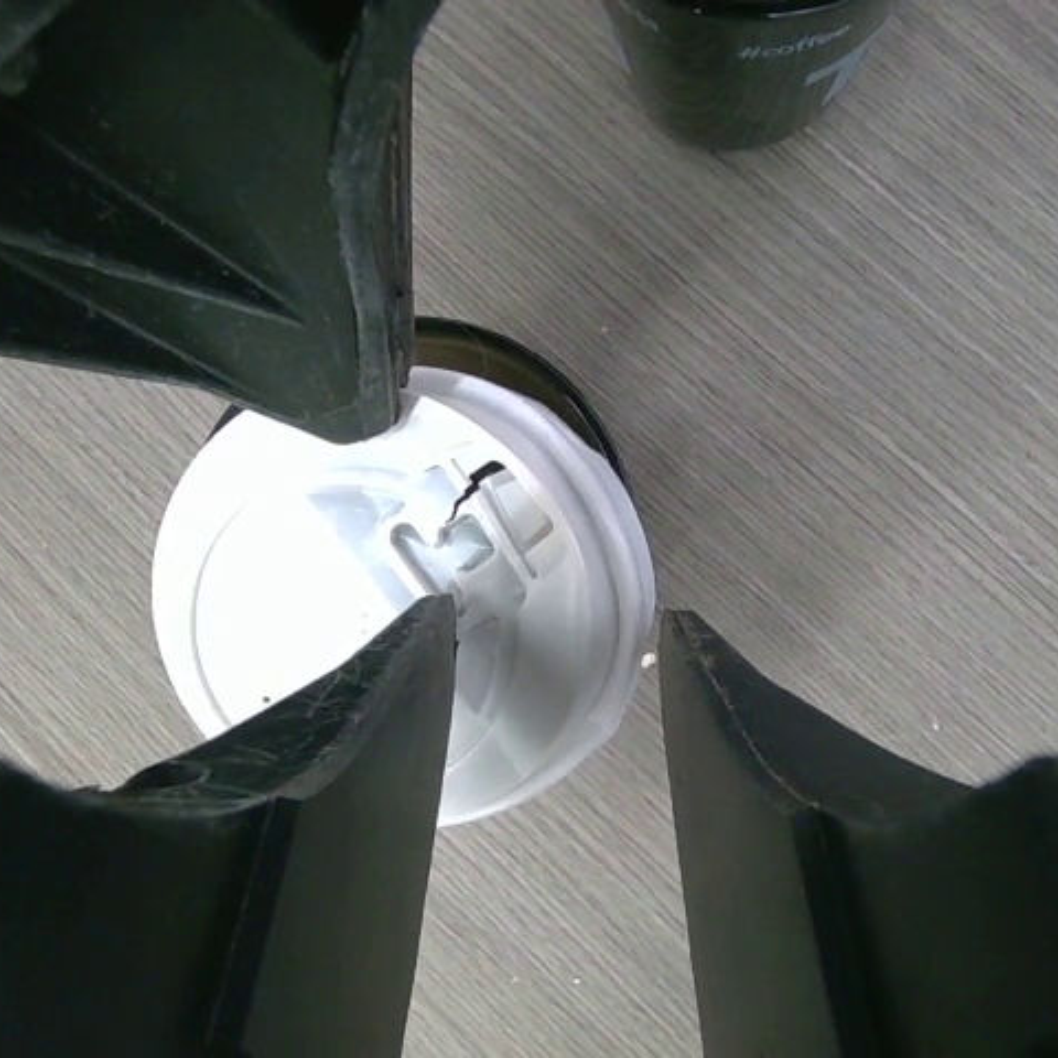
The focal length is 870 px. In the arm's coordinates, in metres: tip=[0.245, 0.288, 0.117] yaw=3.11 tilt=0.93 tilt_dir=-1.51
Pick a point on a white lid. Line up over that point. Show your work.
White lid: pixel (294, 545)
Where the gripper would land: (553, 632)
Error right in the picture ≈ -0.045 m
Error up in the picture ≈ 0.015 m
Picture right, in the arm's axes = (cos(yaw), sin(yaw)) = (cos(3.11), sin(3.11)) = (-1.000, 0.032)
Picture up, in the arm's axes = (-sin(yaw), cos(yaw)) = (-0.032, -1.000)
Move = error right × picture right + error up × picture up = -0.045 × (-1.000, 0.032) + 0.015 × (-0.032, -1.000) = (0.045, -0.016) m
Target = tip + move = (0.245, 0.288) + (0.045, -0.016) = (0.290, 0.272) m
Distance to move = √(0.045² + (-0.016)²) = 0.048 m
Lined up before the move (within 0.02 m)? 0.048 ≥ 0.02, so no
